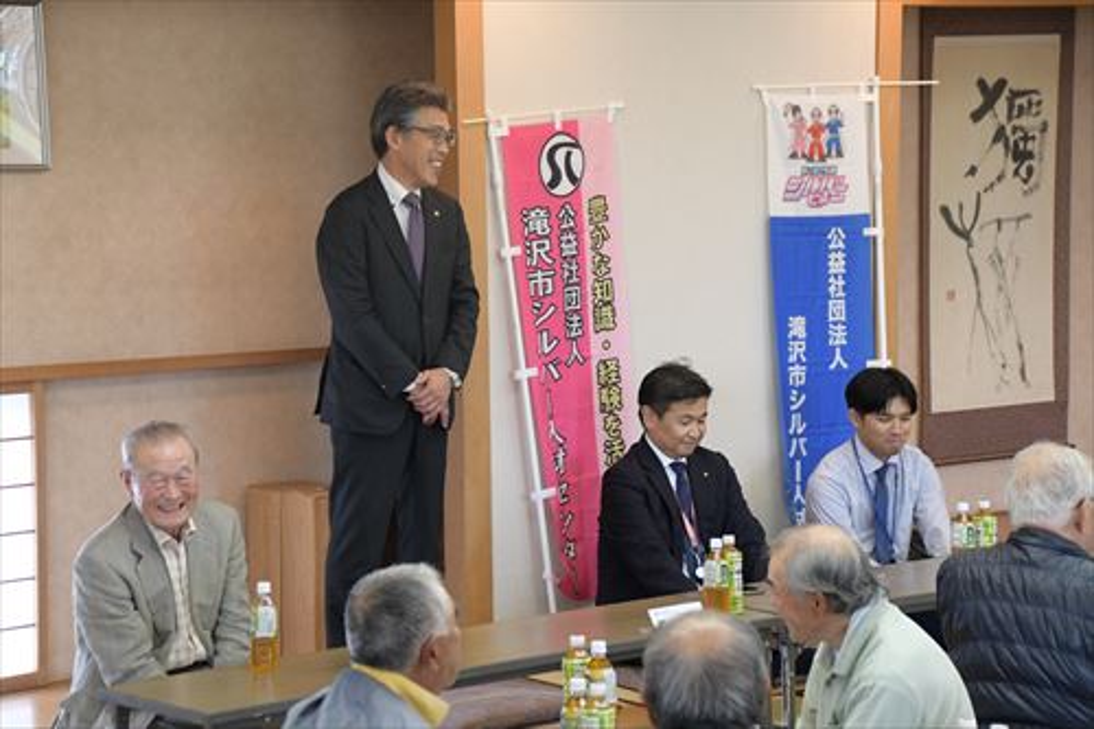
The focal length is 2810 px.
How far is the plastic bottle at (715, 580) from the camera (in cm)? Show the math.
Opposite edges: (711, 539), (724, 611)
Real span ≈ 19.0 cm
Span in the image = √((724 - 711)² + (611 - 539)²) = 73 px
Distance from the camera = focal length · real span / span in the image = 2810 · 19.0 / 73 = 731.4 cm
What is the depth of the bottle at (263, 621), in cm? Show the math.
Opposite edges: (266, 580), (263, 673)
Real span ≈ 22.1 cm
Span in the image = √((266 - 263)² + (673 - 580)²) = 93 px
Distance from the camera = focal length · real span / span in the image = 2810 · 22.1 / 93 = 667.8 cm
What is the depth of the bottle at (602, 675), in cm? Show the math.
Opposite edges: (594, 639), (613, 704)
Real span ≈ 14.1 cm
Span in the image = √((613 - 594)² + (704 - 639)²) = 68 px
Distance from the camera = focal length · real span / span in the image = 2810 · 14.1 / 68 = 582.7 cm
